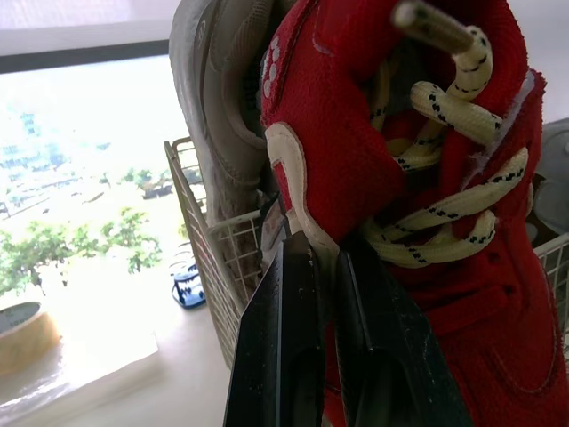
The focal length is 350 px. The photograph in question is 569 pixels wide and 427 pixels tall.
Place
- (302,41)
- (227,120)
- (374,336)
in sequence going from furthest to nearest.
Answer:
(227,120), (302,41), (374,336)

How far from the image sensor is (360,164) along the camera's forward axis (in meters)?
0.073

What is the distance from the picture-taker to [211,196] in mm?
214

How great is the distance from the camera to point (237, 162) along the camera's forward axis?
188 millimetres

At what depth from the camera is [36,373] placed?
0.408 meters

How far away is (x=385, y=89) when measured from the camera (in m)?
0.079

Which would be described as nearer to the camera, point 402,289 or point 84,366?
point 402,289

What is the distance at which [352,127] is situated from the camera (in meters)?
0.073

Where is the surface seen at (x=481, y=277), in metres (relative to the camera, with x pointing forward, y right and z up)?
(0.086, 0.048, -0.016)

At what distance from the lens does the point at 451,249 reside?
79 millimetres

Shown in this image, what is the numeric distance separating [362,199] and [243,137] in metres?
0.118

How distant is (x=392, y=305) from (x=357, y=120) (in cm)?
3.8

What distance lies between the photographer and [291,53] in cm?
8.5

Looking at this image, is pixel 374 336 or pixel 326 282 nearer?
pixel 374 336

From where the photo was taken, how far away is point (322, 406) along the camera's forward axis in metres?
0.063

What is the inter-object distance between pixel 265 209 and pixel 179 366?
0.909 feet

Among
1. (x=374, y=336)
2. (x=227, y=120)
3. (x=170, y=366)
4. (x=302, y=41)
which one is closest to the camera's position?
(x=374, y=336)

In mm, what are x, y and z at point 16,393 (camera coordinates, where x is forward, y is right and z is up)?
(384, -297, -198)

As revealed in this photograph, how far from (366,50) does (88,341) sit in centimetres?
51.1

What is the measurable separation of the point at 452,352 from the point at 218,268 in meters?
0.143

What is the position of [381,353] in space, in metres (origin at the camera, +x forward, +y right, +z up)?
(0.059, 0.016, -0.024)

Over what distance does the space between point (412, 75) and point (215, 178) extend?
143 mm

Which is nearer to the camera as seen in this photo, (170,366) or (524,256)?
(524,256)
